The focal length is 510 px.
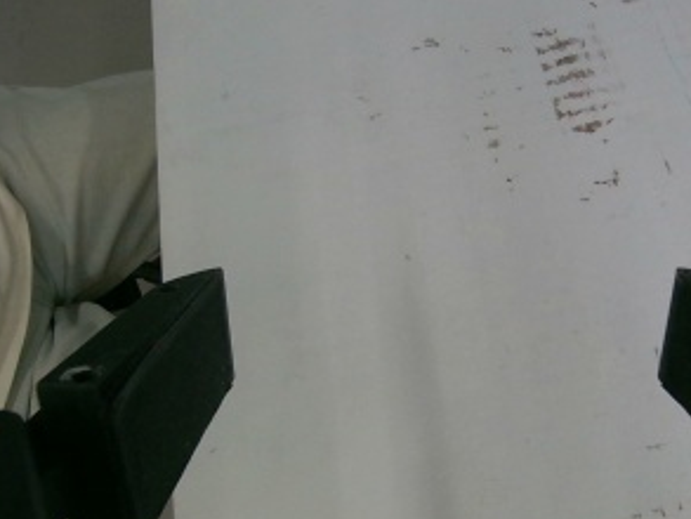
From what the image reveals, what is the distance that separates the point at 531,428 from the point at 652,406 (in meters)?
0.059

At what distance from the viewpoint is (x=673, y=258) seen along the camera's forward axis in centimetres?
24.8

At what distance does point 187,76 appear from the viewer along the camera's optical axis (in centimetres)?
30.8

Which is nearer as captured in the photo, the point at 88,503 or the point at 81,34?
the point at 88,503

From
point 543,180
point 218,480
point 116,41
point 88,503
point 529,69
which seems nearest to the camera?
point 88,503

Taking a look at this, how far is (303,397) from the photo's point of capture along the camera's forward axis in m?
0.248

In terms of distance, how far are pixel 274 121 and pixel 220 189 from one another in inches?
1.95

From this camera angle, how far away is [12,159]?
1.418 ft

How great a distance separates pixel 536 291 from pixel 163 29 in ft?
0.872

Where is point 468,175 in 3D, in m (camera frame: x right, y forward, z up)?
(0.067, 0.273, 0.045)

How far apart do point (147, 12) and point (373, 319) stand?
112.7 centimetres

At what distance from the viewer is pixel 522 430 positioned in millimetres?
232

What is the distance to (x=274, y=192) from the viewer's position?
0.923 feet

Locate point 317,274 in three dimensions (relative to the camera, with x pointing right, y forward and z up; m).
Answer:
(-0.014, 0.265, -0.008)

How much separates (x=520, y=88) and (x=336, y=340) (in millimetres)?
176

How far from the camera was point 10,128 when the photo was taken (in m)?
0.444

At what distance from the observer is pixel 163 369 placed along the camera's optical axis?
75mm

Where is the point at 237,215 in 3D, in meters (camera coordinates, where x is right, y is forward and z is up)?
(-0.057, 0.280, 0.023)

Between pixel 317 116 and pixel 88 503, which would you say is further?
pixel 317 116

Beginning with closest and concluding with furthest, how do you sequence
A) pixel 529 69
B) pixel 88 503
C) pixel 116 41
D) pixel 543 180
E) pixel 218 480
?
pixel 88 503 → pixel 218 480 → pixel 543 180 → pixel 529 69 → pixel 116 41

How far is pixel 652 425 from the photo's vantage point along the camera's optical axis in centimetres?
22.5

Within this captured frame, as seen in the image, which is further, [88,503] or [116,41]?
[116,41]

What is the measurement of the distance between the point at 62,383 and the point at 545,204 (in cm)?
24.8
